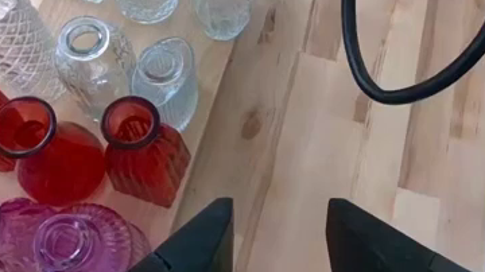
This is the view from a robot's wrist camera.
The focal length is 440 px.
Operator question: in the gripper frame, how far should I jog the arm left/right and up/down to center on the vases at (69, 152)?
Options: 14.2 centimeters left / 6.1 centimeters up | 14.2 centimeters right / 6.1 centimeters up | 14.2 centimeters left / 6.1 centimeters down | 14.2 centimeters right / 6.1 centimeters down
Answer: 14.2 centimeters left / 6.1 centimeters down
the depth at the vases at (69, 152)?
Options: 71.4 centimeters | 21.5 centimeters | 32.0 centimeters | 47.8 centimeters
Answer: 32.0 centimeters
